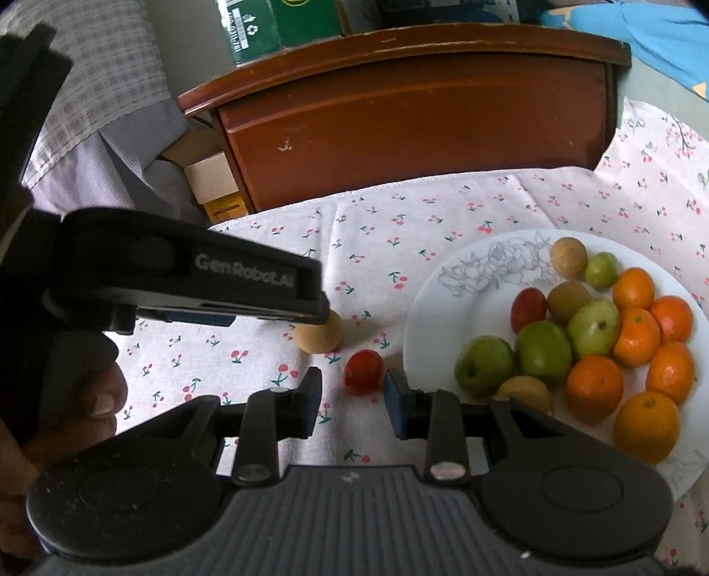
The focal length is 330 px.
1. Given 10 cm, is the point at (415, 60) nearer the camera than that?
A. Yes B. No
B
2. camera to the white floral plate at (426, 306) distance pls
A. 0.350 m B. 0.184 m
B
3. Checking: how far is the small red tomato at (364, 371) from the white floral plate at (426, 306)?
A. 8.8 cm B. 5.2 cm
B
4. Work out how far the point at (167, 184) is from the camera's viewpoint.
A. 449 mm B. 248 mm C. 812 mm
A
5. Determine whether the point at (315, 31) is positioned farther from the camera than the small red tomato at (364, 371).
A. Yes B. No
A
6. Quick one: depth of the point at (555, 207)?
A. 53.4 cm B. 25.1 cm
B
